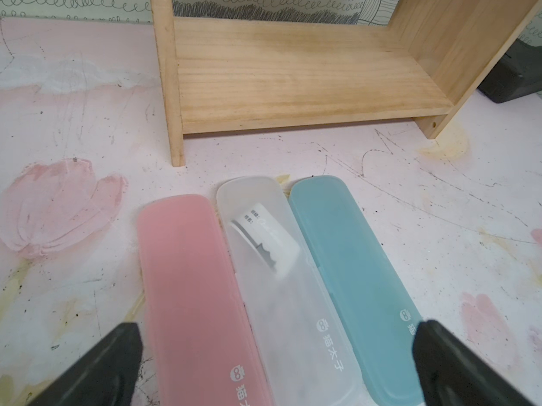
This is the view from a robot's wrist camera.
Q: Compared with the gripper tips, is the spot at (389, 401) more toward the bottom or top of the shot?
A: bottom
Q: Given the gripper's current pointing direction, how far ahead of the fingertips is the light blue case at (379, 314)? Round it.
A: 12 centimeters
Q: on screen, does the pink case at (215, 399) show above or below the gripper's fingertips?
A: below
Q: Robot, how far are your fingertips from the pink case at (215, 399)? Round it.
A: 16 centimeters
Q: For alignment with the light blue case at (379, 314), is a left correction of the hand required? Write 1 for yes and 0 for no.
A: 0
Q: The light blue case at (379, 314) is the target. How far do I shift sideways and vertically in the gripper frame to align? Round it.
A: right by 9 centimeters and down by 14 centimeters
